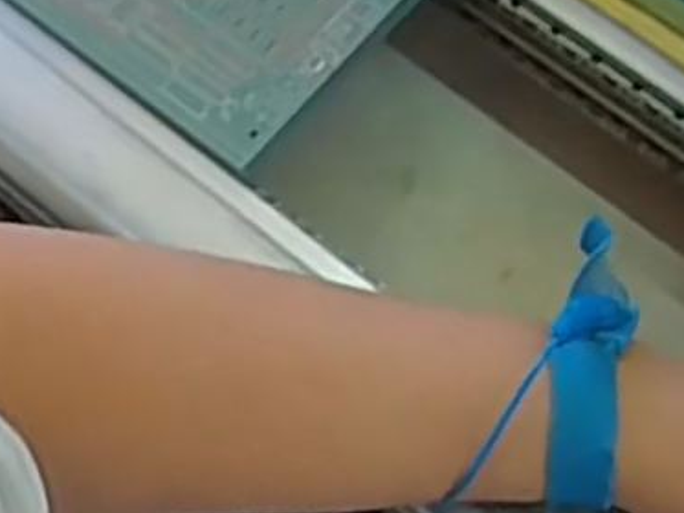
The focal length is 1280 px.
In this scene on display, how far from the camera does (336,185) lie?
1.926ft

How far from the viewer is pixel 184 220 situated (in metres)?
0.450

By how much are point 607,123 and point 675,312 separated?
0.317 feet

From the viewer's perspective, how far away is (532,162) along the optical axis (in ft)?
1.856

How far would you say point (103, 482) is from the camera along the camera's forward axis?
37.6 centimetres

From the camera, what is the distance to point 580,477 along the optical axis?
371 mm

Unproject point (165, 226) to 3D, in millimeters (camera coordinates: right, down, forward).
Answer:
(-59, -11, 450)

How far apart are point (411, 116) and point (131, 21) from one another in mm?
152

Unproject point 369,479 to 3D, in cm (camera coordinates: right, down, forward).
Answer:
(0.9, 6.3, 37.2)

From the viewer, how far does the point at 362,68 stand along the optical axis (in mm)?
579

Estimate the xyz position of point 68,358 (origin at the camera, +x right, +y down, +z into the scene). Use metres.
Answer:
(-0.075, 0.028, 0.373)

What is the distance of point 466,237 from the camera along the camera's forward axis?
1.863ft

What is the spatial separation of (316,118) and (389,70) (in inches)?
1.58

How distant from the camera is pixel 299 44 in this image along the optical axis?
464mm

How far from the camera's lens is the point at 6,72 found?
470 millimetres
